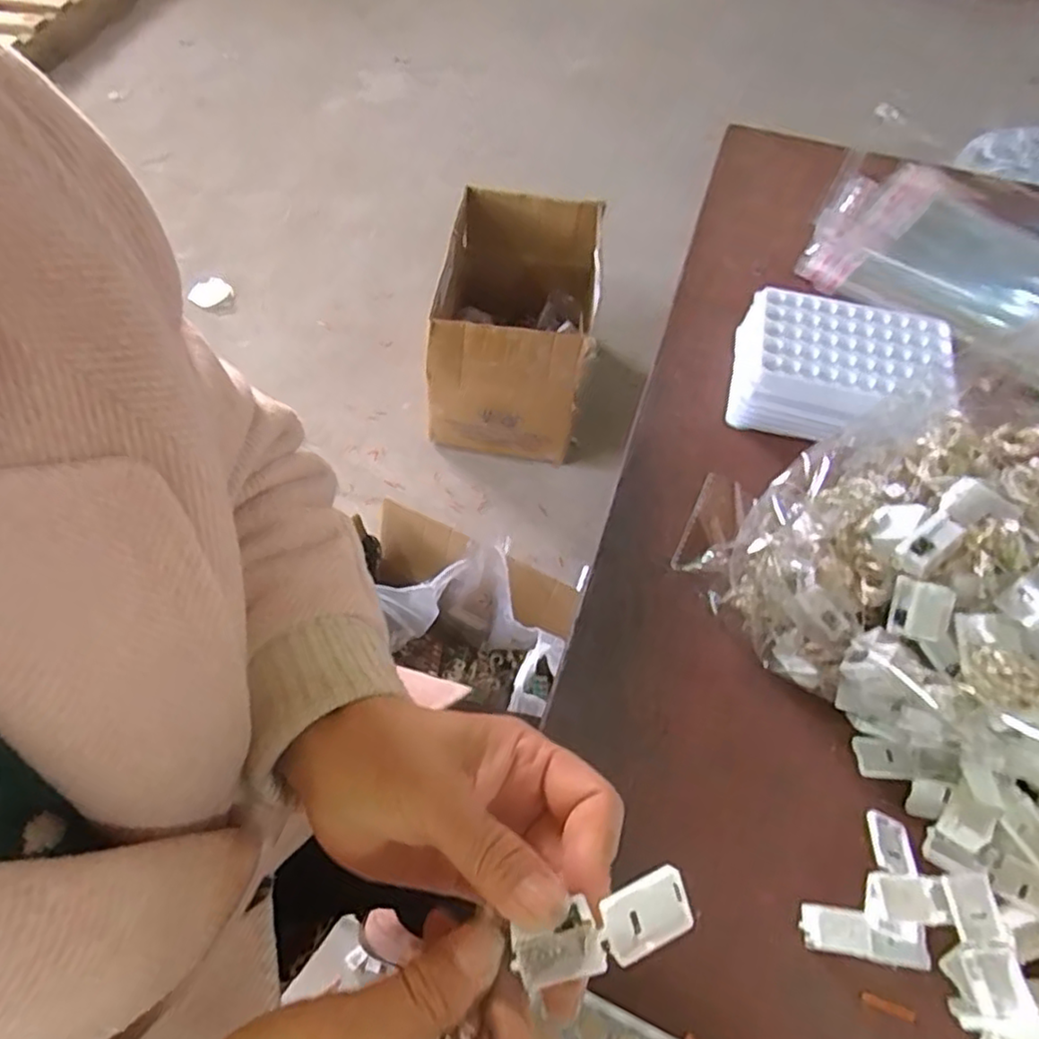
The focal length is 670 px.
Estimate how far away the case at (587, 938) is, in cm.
20.5
